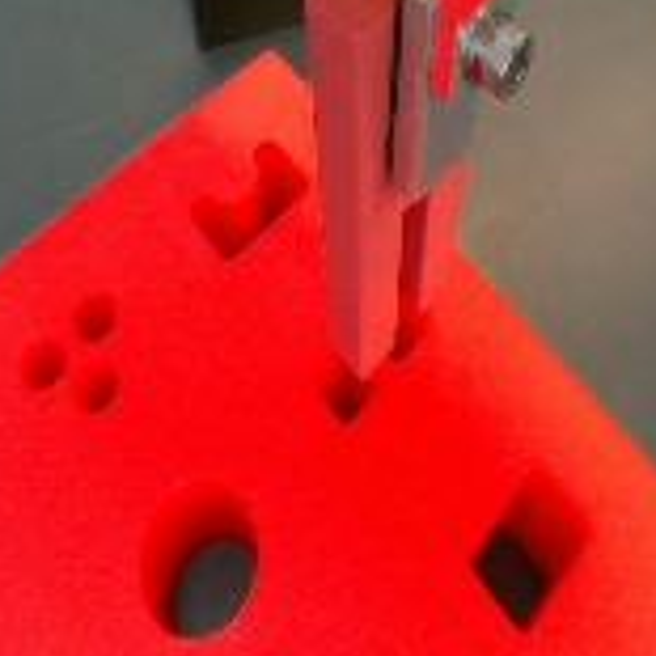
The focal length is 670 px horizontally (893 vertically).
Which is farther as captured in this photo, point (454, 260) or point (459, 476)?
point (454, 260)

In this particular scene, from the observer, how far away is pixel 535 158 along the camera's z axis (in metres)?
0.33

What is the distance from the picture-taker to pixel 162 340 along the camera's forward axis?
0.23m

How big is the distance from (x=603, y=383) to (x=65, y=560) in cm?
21.4

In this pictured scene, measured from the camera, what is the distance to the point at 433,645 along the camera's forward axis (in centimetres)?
19.6

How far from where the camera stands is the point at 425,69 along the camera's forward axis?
0.11m

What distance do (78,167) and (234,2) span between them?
10.2 cm

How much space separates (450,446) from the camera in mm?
219

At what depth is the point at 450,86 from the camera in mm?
113

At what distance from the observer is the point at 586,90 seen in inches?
13.63

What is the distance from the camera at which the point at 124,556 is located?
205mm

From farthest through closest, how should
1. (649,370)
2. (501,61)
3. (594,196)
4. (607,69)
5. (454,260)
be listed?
(607,69) > (594,196) > (649,370) > (454,260) > (501,61)

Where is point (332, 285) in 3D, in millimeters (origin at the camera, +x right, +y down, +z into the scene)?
(1, -8, 168)

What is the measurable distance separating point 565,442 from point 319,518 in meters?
0.08

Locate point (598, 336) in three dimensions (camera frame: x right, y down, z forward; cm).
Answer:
(12.0, 0.3, 29.1)

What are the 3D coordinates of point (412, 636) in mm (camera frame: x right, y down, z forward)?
(25, 67, 197)

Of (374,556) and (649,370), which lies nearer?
(374,556)

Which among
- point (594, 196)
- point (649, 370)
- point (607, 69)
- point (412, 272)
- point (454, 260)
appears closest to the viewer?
point (412, 272)

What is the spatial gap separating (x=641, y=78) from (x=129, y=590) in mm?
318

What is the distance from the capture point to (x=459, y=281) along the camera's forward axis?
24.2cm

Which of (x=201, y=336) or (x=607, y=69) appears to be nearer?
(x=201, y=336)

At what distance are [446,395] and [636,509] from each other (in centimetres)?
6.5

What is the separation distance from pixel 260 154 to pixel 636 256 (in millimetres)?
180
